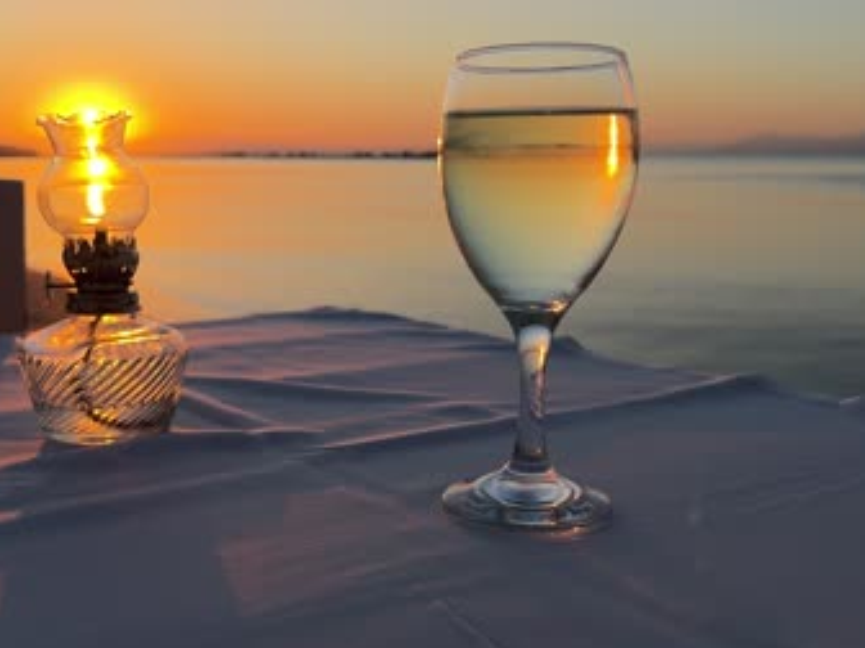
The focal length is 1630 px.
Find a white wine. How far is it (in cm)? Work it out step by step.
Location: (539, 199)
Opposite edges: (513, 320), (557, 111)
Span in the image = √((557 - 513)² + (320 - 111)²) = 214 px
True span ≈ 7.9 cm
Distance from the camera = focal length × true span / span in the image = 1630 × 7.9 / 214 = 60.2 cm
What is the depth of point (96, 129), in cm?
76.9
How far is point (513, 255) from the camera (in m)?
0.616
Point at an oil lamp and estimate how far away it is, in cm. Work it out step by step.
Location: (104, 307)
Opposite edges: (88, 111), (109, 443)
Span in the image = √((109 - 88)² + (443 - 111)²) = 333 px
True span ≈ 14.7 cm
Distance from the camera = focal length × true span / span in the image = 1630 × 14.7 / 333 = 72.0 cm
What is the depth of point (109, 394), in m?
0.718
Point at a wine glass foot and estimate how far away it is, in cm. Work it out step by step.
Location: (529, 502)
Opposite edges: (444, 495), (611, 510)
Span in the image = √((611 - 444)² + (510 - 495)²) = 168 px
True span ≈ 6.3 cm
Distance from the camera = focal length × true span / span in the image = 1630 × 6.3 / 168 = 61.1 cm
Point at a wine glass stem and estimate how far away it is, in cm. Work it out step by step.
Location: (531, 399)
Opposite edges: (529, 471), (534, 325)
Span in the image = √((534 - 529)² + (471 - 325)²) = 146 px
True span ≈ 5.7 cm
Distance from the camera = focal length × true span / span in the image = 1630 × 5.7 / 146 = 63.6 cm
